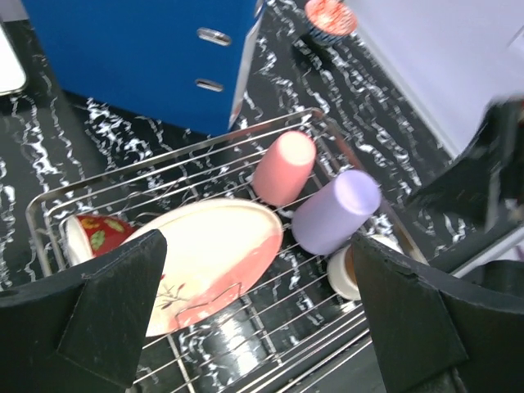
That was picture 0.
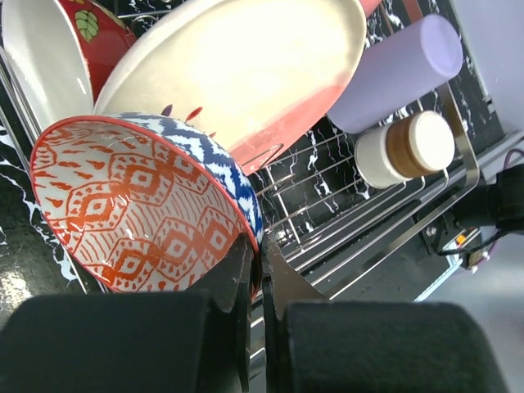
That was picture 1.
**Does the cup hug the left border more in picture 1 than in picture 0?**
no

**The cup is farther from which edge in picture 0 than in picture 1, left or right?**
right

